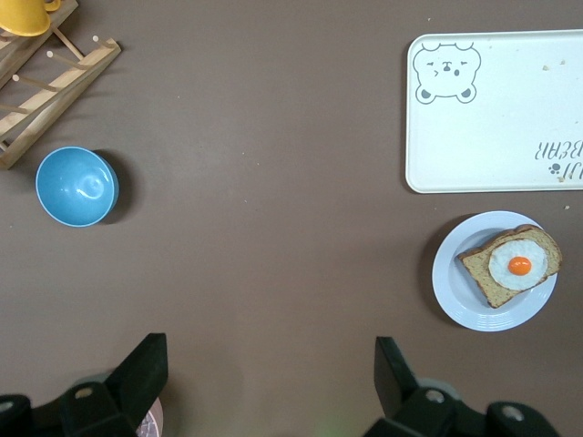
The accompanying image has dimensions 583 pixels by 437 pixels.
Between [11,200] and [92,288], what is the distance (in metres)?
0.217

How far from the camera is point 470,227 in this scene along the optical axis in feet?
1.999

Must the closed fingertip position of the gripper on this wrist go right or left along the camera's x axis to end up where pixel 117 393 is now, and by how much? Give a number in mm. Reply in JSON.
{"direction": "left", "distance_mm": 47}

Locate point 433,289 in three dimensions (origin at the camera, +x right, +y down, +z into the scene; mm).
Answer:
(260, 126, 659)

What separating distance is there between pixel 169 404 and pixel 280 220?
43.3cm

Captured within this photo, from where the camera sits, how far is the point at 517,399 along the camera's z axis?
68.6cm

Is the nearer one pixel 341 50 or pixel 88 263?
pixel 341 50

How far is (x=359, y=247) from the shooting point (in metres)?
0.650

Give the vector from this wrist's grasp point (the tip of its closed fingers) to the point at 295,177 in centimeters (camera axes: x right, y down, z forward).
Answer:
(1.2, -14.2, 47.0)

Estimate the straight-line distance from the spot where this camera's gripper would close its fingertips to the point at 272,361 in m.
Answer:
0.560

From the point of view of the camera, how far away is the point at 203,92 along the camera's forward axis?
0.616 m

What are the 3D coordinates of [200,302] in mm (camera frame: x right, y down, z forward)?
(-177, 152, 669)

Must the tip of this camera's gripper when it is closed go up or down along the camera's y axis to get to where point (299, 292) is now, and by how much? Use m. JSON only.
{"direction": "down", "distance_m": 0.069}

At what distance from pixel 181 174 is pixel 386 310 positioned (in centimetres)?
45.6

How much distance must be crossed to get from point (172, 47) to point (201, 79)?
7.3 centimetres

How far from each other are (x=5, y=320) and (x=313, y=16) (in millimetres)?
808

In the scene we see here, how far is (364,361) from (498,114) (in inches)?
20.22

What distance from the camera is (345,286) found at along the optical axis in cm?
66.0

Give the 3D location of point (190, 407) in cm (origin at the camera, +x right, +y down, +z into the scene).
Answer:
(-20.7, 37.0, 70.0)

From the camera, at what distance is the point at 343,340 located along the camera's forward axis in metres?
0.675

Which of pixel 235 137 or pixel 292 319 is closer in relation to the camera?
pixel 235 137

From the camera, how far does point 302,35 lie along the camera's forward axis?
0.601m

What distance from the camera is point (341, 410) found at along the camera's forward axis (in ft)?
2.281

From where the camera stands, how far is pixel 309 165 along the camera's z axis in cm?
63.1

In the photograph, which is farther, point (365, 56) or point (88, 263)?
point (88, 263)
